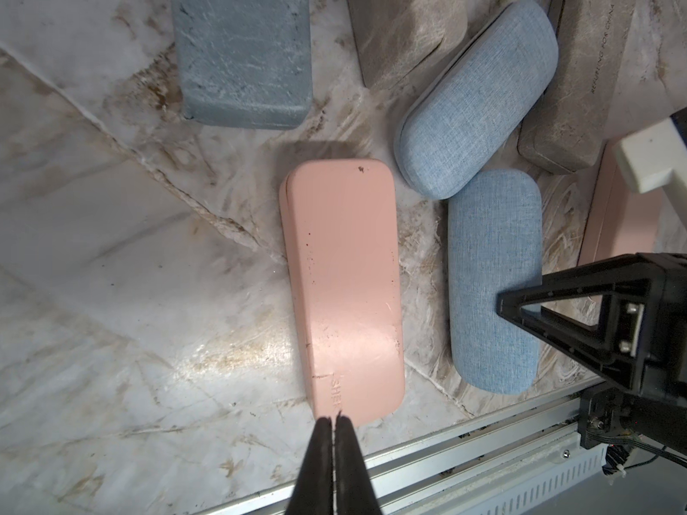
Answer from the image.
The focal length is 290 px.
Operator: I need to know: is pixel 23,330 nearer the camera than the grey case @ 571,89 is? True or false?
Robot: true
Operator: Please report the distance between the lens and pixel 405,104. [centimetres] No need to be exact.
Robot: 21 cm
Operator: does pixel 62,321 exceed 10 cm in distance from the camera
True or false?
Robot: true
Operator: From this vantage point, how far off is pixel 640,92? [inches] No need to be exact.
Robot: 13 in
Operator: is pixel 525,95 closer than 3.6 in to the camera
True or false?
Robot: false
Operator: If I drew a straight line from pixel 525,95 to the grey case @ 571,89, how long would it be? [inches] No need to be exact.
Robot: 2 in
